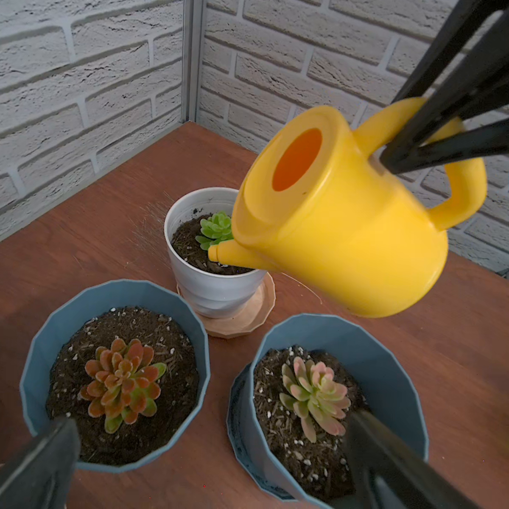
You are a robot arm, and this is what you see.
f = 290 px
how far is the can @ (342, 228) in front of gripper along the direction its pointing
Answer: approx. 7.8 cm
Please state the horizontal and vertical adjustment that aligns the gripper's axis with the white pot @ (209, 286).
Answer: left: 0.5 cm, then down: 7.2 cm
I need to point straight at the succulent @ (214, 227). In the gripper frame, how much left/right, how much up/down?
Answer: right: 0.1 cm, then down: 3.1 cm
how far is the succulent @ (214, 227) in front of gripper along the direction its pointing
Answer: approx. 26.0 cm
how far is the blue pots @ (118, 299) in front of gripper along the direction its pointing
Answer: approx. 17.8 cm
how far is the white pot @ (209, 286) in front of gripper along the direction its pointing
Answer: approx. 20.0 cm
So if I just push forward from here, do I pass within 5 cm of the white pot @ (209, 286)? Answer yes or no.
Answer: no
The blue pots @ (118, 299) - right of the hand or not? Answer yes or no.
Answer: no
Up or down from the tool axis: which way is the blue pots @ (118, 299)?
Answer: down
